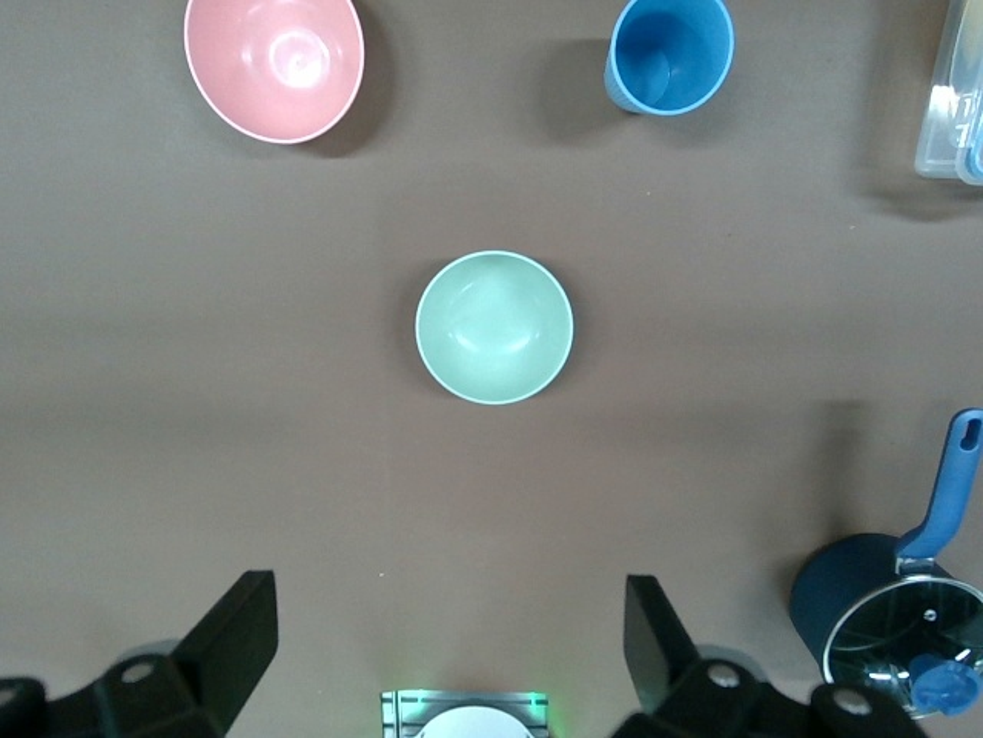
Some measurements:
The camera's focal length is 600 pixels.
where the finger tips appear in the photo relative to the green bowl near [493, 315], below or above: below
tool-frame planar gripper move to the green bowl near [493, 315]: 13mm to the right and 65mm up
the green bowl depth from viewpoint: 564mm
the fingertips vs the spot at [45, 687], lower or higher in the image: higher
